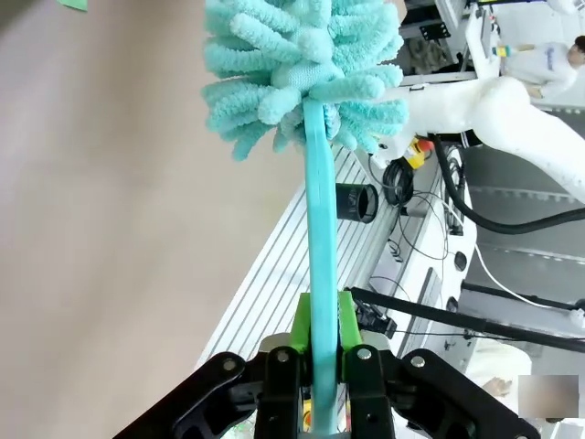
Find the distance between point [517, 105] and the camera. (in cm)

47.3cm

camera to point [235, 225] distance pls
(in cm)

38.7cm

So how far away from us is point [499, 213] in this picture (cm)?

263.9cm

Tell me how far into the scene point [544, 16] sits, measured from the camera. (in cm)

190.3cm

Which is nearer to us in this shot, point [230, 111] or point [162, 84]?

Point [230, 111]

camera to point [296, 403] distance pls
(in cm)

8.3cm

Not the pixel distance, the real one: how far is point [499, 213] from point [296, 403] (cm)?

318.3cm

